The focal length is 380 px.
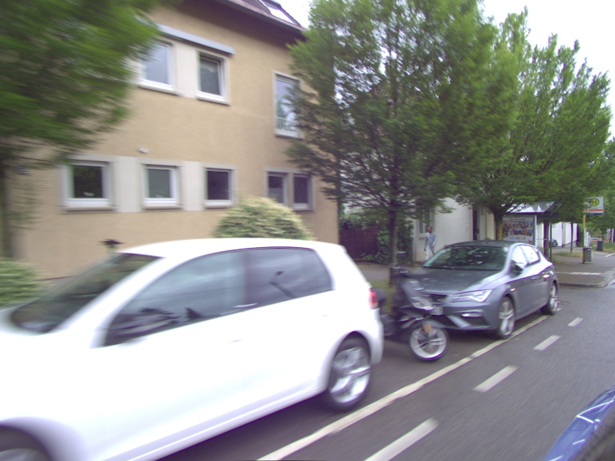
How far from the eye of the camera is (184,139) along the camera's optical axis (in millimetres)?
9162

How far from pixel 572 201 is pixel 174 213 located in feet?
59.9

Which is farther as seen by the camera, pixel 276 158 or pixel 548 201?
pixel 548 201

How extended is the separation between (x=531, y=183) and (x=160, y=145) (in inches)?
444

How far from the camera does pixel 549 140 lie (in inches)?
550

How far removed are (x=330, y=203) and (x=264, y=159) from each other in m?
3.10

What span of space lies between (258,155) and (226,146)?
1092 millimetres

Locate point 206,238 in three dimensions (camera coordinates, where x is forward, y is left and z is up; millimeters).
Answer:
(2960, 802, -64)

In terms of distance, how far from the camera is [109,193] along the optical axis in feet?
26.2

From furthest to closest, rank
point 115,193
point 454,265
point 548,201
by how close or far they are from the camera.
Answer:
point 548,201
point 115,193
point 454,265

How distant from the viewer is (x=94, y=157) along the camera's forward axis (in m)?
7.66

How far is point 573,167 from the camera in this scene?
13241 mm

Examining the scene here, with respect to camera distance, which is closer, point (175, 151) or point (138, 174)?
point (138, 174)

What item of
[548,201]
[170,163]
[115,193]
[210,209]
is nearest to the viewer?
[115,193]

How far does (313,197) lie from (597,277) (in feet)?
30.9

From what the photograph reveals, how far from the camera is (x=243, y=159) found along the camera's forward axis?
10424mm

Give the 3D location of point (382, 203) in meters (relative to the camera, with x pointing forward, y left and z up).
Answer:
(10.24, -1.96, 0.68)

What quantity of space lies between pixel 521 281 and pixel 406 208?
2845 mm

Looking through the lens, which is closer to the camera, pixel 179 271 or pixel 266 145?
pixel 179 271

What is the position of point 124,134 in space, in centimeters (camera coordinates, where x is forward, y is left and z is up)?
(810, 403, 204)

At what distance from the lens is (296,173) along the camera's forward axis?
476 inches

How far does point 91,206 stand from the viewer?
762 cm

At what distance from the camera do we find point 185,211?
9.20 metres
